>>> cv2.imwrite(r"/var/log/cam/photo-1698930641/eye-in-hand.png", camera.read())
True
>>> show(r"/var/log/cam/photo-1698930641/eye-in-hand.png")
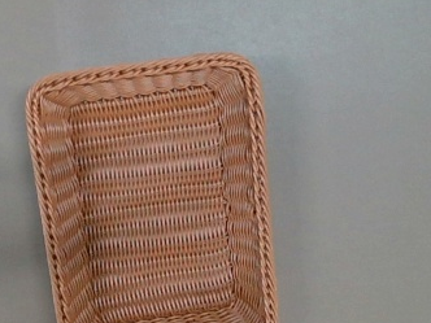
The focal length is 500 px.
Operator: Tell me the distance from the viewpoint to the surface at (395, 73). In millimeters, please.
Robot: 608 mm
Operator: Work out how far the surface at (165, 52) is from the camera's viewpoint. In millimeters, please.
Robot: 571 mm
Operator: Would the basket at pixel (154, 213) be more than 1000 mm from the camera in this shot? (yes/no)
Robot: no
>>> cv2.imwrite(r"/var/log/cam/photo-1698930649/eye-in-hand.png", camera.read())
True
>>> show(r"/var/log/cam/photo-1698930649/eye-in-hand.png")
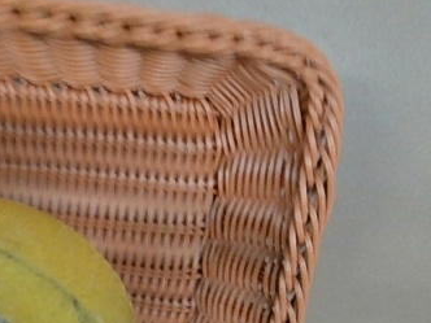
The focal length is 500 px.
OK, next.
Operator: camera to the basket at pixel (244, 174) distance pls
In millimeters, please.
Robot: 256 mm
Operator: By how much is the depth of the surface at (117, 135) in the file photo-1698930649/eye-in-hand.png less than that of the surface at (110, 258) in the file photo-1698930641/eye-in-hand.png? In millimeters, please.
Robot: 332 mm
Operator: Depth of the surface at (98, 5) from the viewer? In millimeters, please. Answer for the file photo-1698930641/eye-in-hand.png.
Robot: 554 mm
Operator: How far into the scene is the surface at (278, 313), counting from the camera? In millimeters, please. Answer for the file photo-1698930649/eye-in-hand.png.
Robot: 228 mm
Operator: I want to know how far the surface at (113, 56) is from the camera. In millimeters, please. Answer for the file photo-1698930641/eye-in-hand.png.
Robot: 564 mm
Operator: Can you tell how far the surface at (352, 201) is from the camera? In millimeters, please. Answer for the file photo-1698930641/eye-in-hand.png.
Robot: 624 mm
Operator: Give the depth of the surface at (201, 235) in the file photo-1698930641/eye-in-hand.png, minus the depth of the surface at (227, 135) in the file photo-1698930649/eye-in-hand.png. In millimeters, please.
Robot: 338 mm
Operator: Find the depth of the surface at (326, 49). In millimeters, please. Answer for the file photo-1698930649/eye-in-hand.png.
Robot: 282 mm
